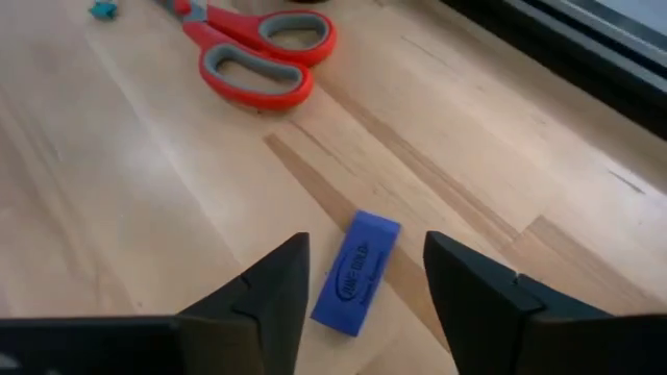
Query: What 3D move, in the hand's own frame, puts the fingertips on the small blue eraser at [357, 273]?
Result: Left: 0.1 inches, down: 1.0 inches, forward: 0.8 inches
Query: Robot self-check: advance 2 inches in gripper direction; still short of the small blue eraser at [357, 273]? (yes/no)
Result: No
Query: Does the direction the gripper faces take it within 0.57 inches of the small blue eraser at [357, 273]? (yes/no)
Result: No
